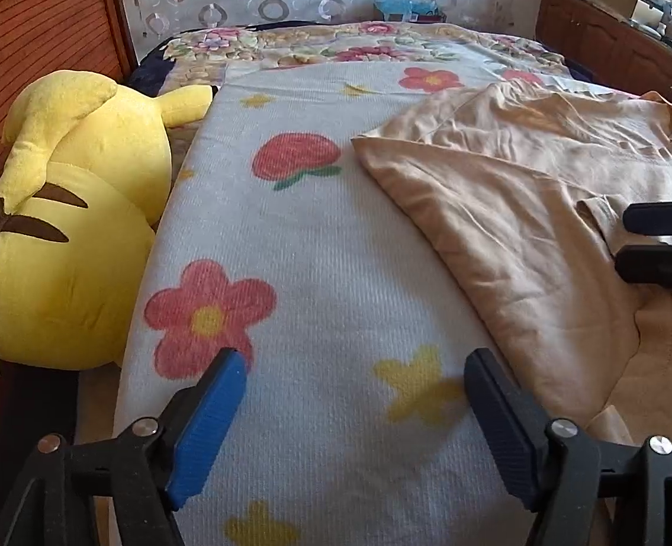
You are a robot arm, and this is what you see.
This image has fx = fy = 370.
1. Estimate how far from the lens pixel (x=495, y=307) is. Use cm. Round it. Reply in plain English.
The camera sees pixel (x=495, y=307) at a depth of 12 cm.
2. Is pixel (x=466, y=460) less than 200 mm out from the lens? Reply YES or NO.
YES.
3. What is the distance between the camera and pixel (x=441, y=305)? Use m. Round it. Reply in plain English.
The camera is separated from pixel (x=441, y=305) by 0.13 m.
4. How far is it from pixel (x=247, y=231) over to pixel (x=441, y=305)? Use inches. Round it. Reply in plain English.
As the crow flies, pixel (x=247, y=231) to pixel (x=441, y=305) is 3 in.
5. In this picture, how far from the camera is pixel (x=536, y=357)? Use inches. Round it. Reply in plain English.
The distance between the lens and pixel (x=536, y=357) is 4 in.
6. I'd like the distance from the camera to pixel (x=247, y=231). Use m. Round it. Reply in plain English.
Pixel (x=247, y=231) appears at a camera distance of 0.16 m.
